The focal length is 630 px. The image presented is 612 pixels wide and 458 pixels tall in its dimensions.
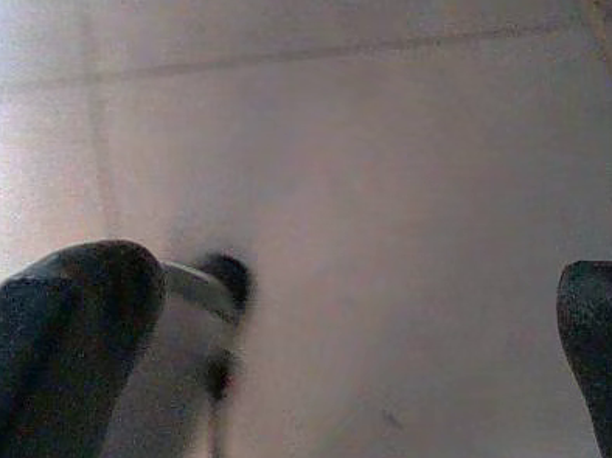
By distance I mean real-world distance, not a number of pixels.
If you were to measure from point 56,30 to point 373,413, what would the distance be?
0.48 m

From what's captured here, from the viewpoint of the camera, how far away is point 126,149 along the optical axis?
1.953 ft

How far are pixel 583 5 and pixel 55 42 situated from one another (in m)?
0.51

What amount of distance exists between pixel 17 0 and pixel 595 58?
22.02 inches

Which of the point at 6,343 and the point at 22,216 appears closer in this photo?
the point at 6,343

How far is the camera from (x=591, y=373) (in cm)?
9.0

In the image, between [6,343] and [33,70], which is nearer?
[6,343]

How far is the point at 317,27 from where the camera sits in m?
0.59

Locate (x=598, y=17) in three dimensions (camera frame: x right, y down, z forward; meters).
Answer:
(0.294, -0.212, 0.629)

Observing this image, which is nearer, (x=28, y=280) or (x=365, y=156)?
(x=28, y=280)

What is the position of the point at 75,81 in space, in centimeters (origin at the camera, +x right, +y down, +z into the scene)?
(-21.5, -13.7, 58.7)

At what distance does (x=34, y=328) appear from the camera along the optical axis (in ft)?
0.22

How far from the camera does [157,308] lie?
10.4cm

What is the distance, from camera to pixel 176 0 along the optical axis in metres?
0.58

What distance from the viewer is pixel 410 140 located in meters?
0.61

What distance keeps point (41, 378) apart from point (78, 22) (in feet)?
1.92

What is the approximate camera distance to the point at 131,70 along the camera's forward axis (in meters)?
0.59

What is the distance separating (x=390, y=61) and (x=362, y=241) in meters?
0.17

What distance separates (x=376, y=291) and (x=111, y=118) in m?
0.30

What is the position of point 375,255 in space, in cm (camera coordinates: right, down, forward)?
(6.8, 2.6, 62.3)

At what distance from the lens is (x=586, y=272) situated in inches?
3.87
